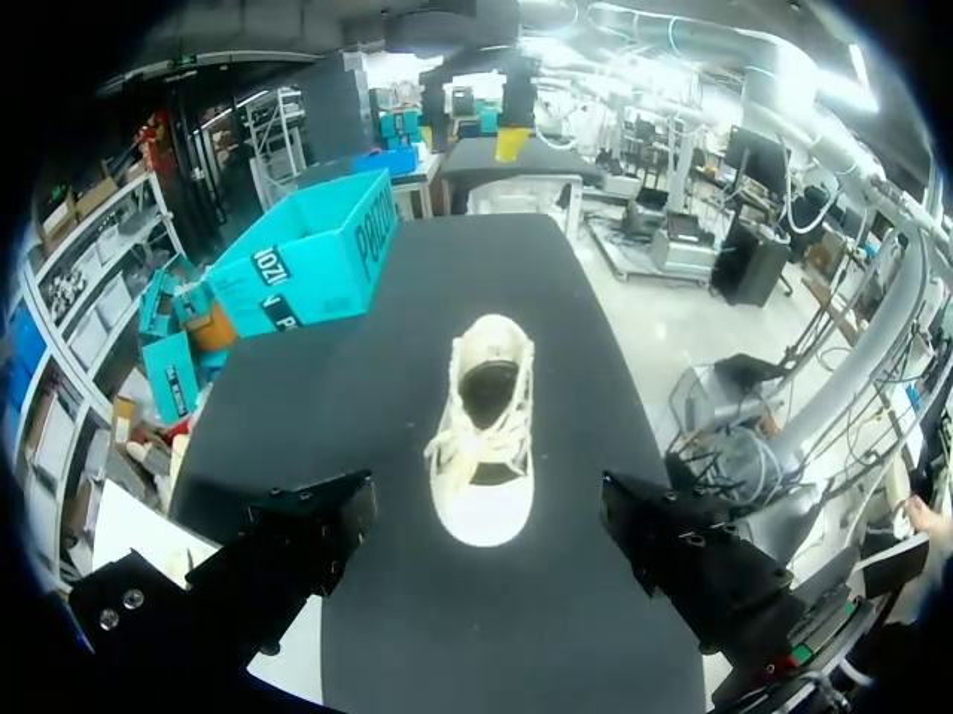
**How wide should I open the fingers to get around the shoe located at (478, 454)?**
7.9 centimeters

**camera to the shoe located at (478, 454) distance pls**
24.9 centimeters

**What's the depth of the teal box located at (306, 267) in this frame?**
39.8 centimeters

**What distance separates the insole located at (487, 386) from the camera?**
31.5 centimeters

